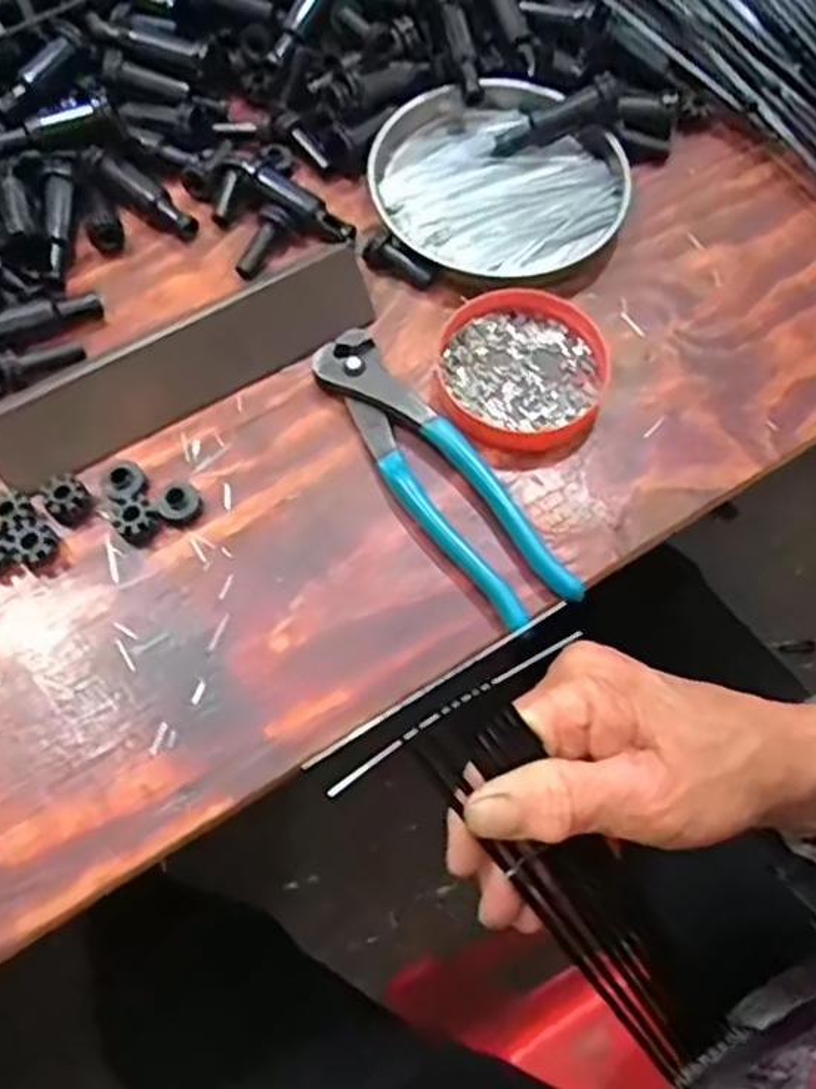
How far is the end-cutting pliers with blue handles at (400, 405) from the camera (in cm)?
37.4
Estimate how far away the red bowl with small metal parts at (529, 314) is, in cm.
39.5
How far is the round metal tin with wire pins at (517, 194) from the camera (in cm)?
45.0
